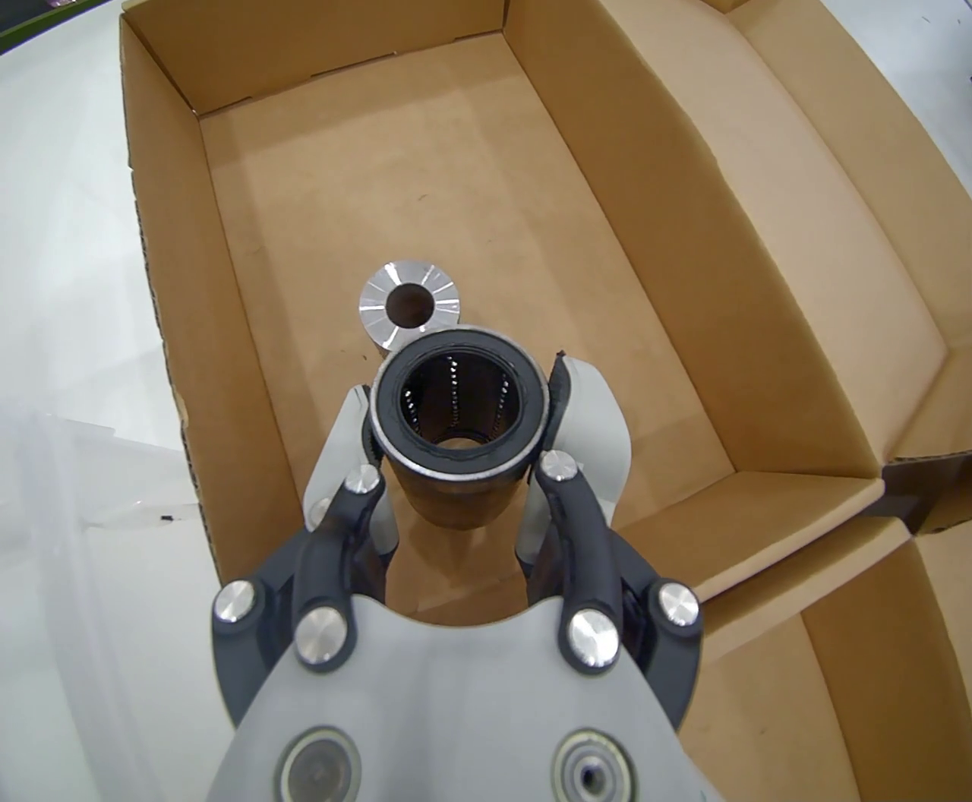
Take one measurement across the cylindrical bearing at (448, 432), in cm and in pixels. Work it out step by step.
True span ~ 4.9 cm
Opposite edges: (391, 462), (546, 382)
Apparent span = sqrt((546 - 391)**2 + (462 - 382)**2) = 174 px
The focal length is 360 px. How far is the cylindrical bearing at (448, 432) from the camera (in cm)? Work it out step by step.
Distance from the camera = focal length * true span / apparent span = 360 * 4.9 / 174 = 10.1 cm
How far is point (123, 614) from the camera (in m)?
0.15
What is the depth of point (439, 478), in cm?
9.4
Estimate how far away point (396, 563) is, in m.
0.16
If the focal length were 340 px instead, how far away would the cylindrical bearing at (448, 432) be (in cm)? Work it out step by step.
Distance from the camera = focal length * true span / apparent span = 340 * 4.9 / 174 = 9.6 cm
